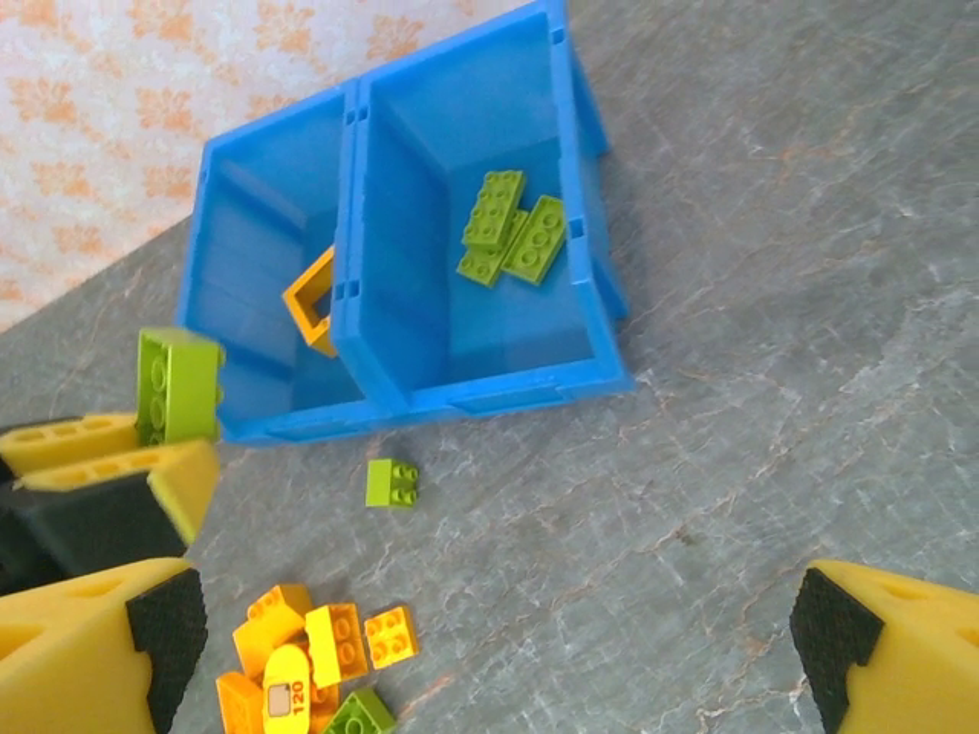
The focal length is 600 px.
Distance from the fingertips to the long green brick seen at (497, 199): 38.4 cm.
